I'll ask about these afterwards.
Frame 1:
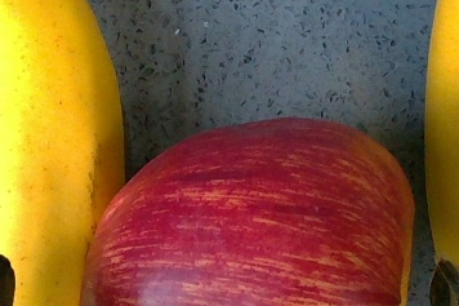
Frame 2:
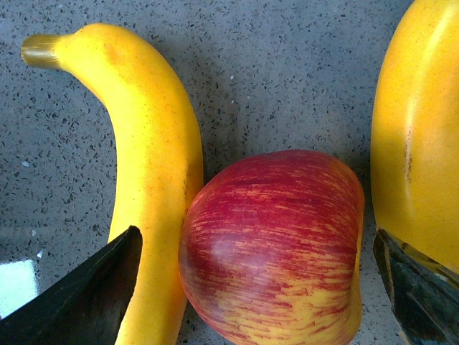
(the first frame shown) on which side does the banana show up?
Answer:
Left
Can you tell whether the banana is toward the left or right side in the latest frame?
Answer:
Left
